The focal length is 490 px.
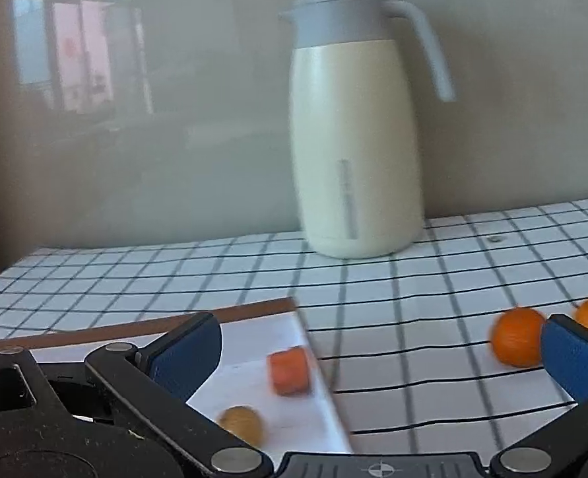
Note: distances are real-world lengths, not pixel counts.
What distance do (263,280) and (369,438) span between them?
0.250m

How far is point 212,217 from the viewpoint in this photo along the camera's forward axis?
64.9 centimetres

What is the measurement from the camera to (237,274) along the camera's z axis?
1.715 ft

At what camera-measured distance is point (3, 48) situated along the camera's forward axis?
620 millimetres

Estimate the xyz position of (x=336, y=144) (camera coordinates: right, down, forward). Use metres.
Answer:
(0.040, -0.091, 0.472)

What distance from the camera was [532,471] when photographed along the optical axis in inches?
2.24

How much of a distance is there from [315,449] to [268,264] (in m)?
0.287

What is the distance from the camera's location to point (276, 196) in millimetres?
627

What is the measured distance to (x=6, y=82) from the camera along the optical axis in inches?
25.01

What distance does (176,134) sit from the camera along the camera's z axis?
0.621 meters

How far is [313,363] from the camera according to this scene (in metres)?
0.293

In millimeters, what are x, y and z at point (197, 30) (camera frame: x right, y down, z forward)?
(-128, -256, 573)

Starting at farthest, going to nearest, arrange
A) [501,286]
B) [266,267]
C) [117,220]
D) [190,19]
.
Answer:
[117,220] → [190,19] → [266,267] → [501,286]

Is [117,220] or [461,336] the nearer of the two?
[461,336]

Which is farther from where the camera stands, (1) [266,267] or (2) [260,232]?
(2) [260,232]

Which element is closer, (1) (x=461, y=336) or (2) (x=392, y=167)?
(1) (x=461, y=336)

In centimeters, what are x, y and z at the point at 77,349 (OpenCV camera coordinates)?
(-16.3, 8.3, 33.7)

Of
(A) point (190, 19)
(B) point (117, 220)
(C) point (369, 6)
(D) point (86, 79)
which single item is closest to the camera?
(C) point (369, 6)

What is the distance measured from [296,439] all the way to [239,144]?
417mm

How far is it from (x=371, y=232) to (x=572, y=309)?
0.214m

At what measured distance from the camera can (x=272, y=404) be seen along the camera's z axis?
1.012 ft

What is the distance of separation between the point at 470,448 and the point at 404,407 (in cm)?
5.5

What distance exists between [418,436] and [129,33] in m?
0.577
